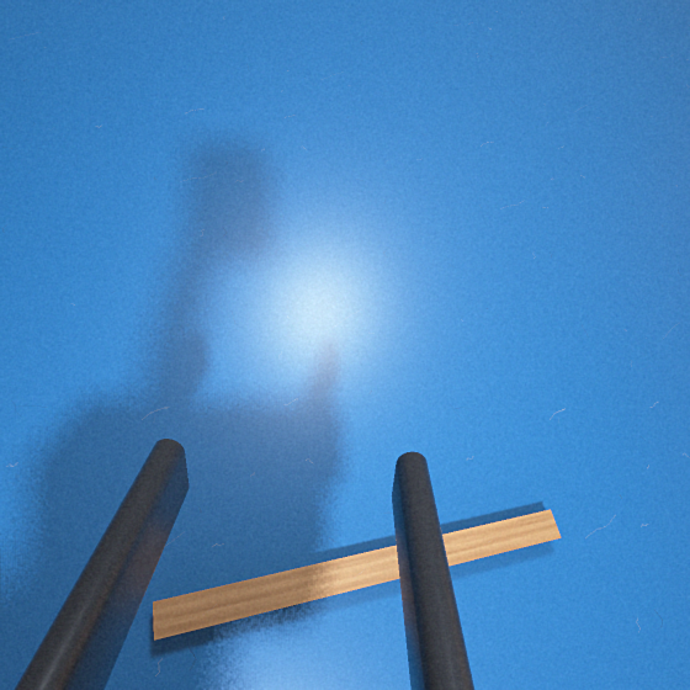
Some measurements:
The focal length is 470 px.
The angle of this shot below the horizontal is 62°.
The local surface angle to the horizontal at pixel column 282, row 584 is 0°.
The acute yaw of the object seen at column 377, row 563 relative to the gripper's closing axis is 15°.
